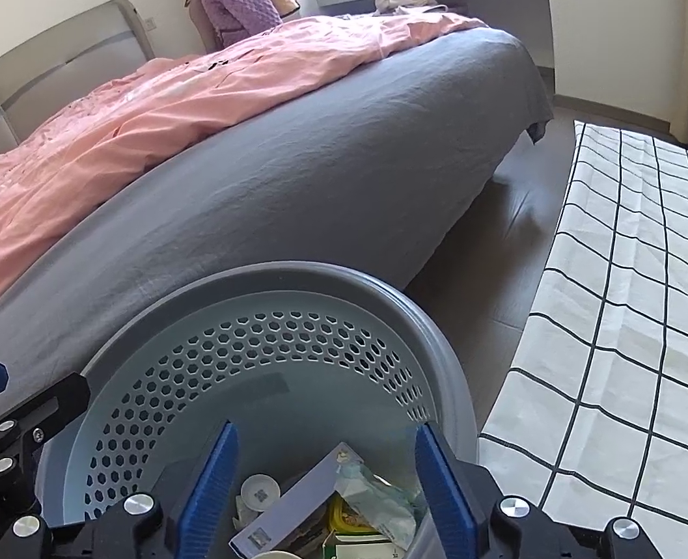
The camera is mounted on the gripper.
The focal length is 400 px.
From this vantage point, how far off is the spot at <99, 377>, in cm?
24.3 cm.
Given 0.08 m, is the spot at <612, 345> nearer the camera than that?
No.
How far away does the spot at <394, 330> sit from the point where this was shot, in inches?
8.8 in.
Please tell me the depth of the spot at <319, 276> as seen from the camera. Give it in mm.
257 mm.
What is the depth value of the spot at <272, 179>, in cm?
39.9 cm.
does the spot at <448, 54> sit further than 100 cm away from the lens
No.
